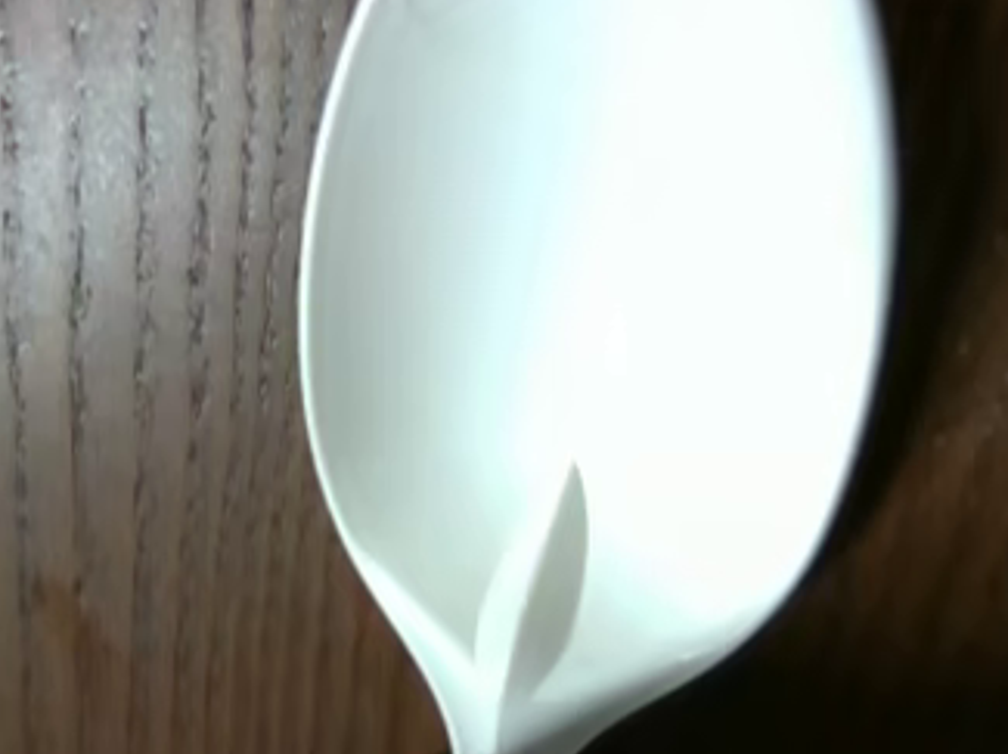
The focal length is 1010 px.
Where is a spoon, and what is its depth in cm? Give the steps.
Location: (603, 203)
Edges: (333, 515), (829, 515)
Span in pixels = 829 - 333 = 496 px
True span ≈ 3.6 cm
Depth = focal length · true span / span in pixels = 1010 · 3.6 / 496 = 7.3 cm
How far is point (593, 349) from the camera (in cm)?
7.1
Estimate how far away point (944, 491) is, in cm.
7.6
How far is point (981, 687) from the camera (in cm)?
8.1
